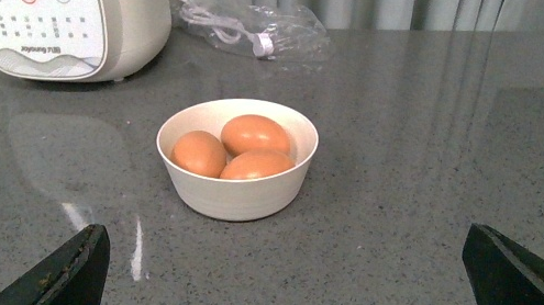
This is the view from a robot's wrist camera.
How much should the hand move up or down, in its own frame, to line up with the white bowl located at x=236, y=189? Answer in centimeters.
Go 10.0 centimeters down.
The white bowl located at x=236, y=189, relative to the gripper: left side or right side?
Looks like left.
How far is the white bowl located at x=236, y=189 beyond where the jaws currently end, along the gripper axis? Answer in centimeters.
15.3 centimeters in the pointing direction.
